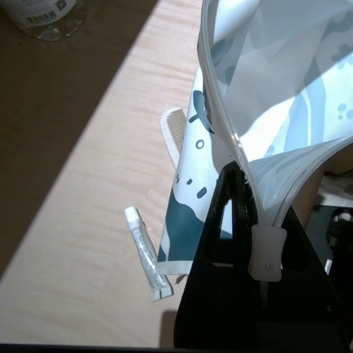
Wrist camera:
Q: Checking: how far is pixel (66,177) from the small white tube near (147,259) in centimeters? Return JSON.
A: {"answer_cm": 10}
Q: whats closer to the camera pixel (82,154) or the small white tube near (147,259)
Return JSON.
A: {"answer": "small white tube near (147,259)"}
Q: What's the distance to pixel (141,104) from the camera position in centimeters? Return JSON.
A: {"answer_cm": 29}
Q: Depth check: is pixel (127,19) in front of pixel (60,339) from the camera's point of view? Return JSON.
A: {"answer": false}
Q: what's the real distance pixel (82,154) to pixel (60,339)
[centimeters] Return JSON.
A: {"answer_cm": 14}
